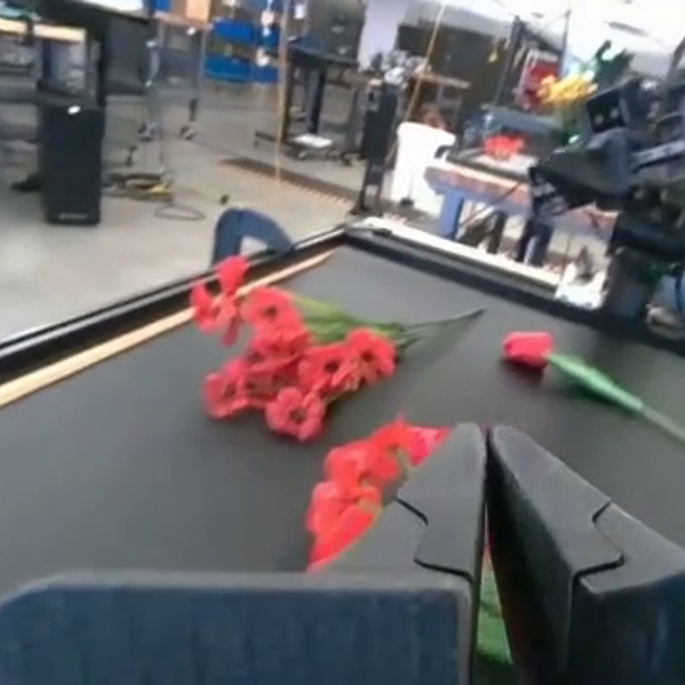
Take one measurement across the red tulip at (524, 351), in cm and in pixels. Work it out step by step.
Real span ≈ 4.3 cm
Edges: (503, 351), (550, 351)
Apparent span = 550 − 503 = 47 px
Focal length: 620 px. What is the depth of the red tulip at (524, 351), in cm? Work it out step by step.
Depth = focal length × real span / apparent span = 620 × 4.3 / 47 = 56.7 cm
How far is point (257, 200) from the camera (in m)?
4.186
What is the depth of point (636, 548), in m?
0.063
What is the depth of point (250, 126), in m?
5.395
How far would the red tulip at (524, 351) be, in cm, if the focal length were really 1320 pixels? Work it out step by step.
Depth = focal length × real span / apparent span = 1320 × 4.3 / 47 = 120.8 cm
